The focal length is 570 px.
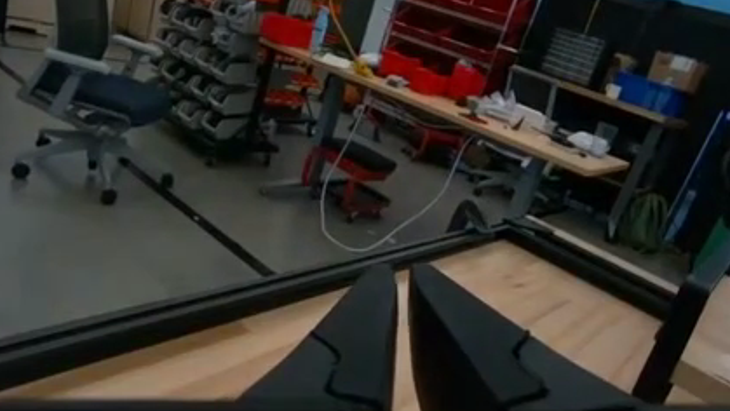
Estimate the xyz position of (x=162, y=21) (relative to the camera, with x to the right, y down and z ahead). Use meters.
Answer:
(-1.267, -1.150, 3.491)

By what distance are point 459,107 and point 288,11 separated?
1167 mm

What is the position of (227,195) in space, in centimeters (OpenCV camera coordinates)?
(-71.5, -4.9, 291.7)

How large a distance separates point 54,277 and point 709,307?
6.419 feet

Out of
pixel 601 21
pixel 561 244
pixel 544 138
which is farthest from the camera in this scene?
pixel 601 21

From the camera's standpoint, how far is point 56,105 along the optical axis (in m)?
2.268

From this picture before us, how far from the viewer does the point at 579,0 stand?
463.5cm

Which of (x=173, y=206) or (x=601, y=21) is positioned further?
(x=601, y=21)

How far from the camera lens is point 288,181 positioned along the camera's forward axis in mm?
3252

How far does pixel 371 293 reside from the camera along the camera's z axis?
90 millimetres

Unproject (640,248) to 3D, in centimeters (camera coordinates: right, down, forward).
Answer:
(207.4, 32.3, 427.1)

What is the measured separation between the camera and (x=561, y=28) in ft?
14.925

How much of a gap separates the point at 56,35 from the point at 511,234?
7.341ft

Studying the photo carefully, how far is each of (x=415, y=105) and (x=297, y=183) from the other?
1010mm

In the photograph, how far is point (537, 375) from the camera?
0.065 m

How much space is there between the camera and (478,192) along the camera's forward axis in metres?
4.312

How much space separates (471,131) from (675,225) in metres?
2.749

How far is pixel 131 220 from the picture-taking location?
7.745 feet

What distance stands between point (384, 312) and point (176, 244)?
2.344 metres

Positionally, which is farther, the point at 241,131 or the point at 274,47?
the point at 241,131

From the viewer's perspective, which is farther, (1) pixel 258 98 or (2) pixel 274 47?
(1) pixel 258 98

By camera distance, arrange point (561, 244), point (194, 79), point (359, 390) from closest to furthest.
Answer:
point (359, 390)
point (561, 244)
point (194, 79)

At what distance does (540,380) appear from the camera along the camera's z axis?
63 mm
